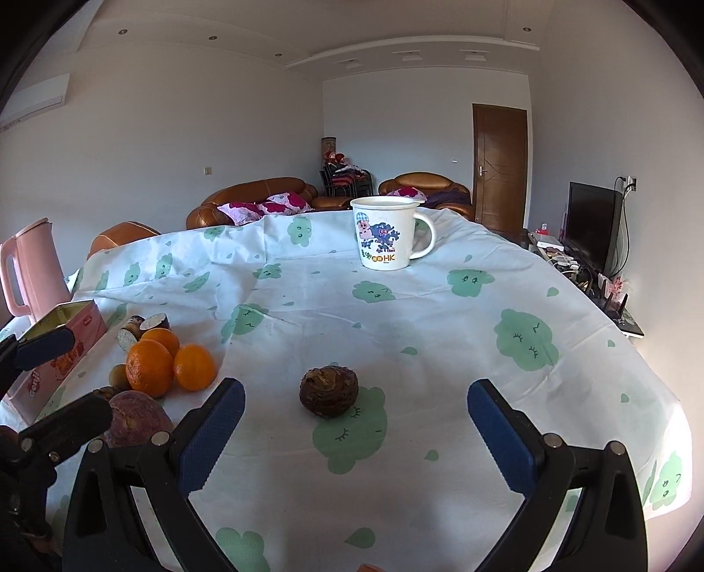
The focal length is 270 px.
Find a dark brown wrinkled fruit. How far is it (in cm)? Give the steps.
Position in the image: (331, 388)
Endpoints: (300, 388), (357, 394)
Apparent span = √((357 − 300)² + (394 − 388)²) = 57 px
Physical span ≈ 3.7 cm
Distance from the camera = focal length × physical span ÷ apparent span = 270 × 3.7 ÷ 57 = 17.5 cm
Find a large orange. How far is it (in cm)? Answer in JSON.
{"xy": [194, 364], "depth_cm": 17.2}
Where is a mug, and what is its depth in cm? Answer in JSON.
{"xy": [385, 221], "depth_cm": 34.3}
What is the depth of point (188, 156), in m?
2.190
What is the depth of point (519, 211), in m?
3.517
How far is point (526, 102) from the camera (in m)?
2.636
